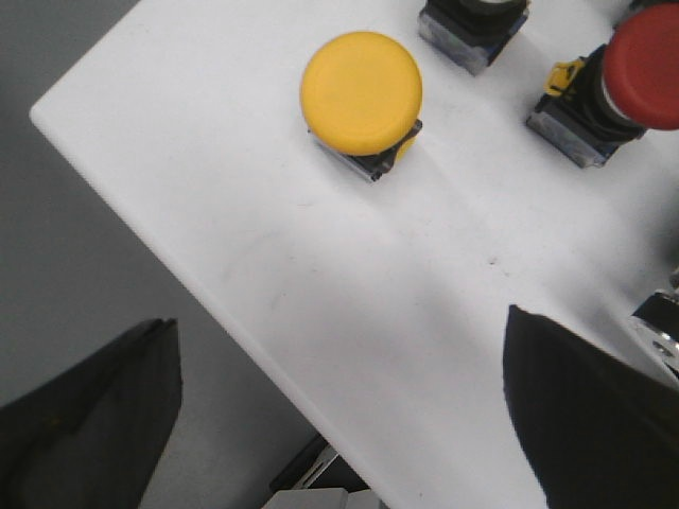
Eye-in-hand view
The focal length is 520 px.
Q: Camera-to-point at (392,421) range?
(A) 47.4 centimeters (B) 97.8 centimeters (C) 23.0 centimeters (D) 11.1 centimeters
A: (C) 23.0 centimeters
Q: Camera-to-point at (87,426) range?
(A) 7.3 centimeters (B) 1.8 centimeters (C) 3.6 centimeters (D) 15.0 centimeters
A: (A) 7.3 centimeters
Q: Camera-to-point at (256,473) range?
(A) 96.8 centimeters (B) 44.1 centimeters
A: (A) 96.8 centimeters
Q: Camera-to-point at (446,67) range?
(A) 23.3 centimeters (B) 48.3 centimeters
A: (A) 23.3 centimeters
